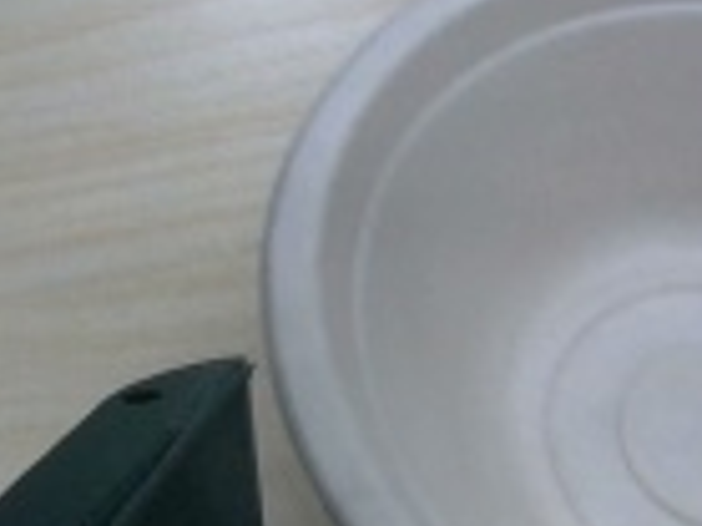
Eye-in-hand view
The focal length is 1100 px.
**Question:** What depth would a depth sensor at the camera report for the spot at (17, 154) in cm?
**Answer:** 20.4

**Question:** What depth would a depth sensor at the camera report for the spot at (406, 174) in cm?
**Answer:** 15.5

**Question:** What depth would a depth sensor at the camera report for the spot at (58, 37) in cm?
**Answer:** 22.2

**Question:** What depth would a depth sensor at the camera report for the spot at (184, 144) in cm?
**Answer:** 20.5

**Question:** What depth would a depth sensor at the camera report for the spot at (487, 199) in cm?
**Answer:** 17.1

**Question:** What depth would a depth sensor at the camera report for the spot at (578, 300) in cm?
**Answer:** 18.1

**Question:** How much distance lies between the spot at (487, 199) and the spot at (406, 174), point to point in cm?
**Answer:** 2.1

